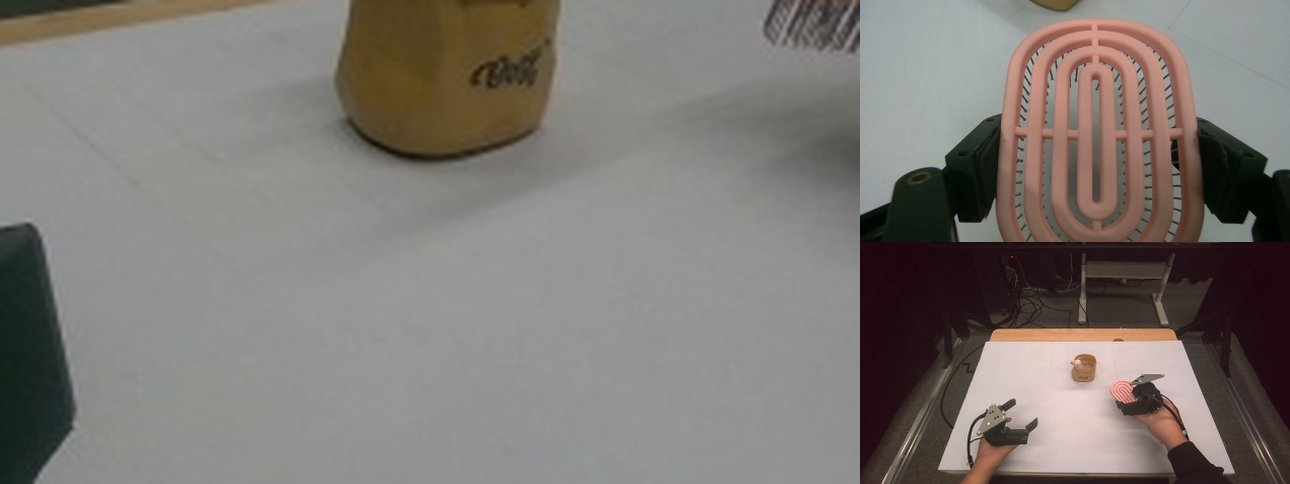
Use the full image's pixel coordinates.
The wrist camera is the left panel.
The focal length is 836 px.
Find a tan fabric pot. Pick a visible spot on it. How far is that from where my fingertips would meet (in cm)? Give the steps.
Where the fingertips would meet: pixel (476, 272), depth ≈ 10.8 cm
Tan fabric pot: pixel (454, 24), depth ≈ 28.1 cm
Forward = object depth − fingertip depth = 28.1 − 10.8 = 17.3 cm
Right of the fingertips ≈ 0.1 cm
Down from the fingertips ≈ -9.1 cm
Straight-line distance = √(forward² + right² + down²) = √(17.3² + 0.1² + (-9.1)²) = 19.5 cm
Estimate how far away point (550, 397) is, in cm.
21.0
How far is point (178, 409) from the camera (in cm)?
19.7
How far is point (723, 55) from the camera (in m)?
0.433
